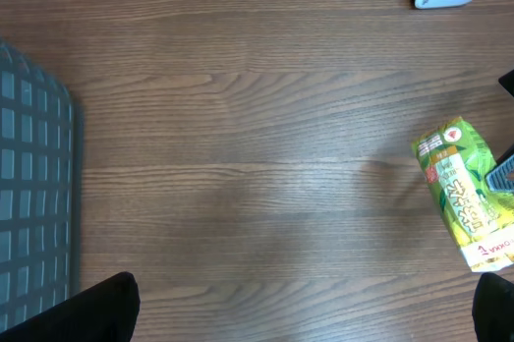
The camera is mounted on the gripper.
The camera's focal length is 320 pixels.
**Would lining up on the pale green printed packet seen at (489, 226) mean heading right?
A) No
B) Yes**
B

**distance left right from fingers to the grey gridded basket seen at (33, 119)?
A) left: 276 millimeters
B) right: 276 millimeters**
A

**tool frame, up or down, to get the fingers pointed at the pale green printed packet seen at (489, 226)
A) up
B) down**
B

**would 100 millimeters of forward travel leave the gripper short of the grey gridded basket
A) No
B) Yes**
B

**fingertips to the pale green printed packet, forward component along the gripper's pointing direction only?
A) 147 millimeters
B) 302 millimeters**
A

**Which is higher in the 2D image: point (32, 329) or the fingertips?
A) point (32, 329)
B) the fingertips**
B

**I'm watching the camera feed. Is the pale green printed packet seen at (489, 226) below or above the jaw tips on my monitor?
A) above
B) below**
A

